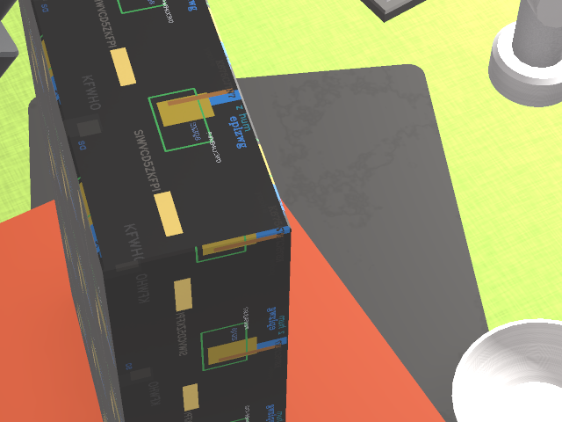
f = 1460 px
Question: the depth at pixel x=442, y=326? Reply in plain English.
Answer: I'd estimate 43.1 in.

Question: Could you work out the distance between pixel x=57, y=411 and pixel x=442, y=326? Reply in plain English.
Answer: 17.5 in

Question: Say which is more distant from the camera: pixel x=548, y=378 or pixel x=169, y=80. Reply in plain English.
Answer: Pixel x=548, y=378 is more distant.

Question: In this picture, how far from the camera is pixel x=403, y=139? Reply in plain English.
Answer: Around 47.5 in.

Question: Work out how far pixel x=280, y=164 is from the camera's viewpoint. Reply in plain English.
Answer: It's roughly 46.8 in from the lens.

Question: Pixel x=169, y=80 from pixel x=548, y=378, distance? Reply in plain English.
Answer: About 26.0 in.

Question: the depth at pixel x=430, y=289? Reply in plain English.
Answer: Approximately 43.9 in.

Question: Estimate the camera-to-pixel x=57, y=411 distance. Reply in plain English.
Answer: Close to 28.1 in.

